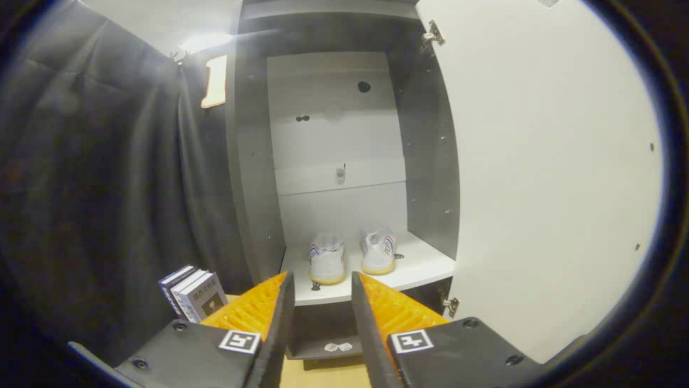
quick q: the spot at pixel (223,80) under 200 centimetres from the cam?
Yes
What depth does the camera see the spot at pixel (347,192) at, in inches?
23.9 inches
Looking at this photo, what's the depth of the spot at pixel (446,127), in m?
0.385 metres
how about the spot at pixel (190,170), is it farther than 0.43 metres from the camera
Yes
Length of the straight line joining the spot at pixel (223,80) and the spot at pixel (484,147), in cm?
95.0 centimetres
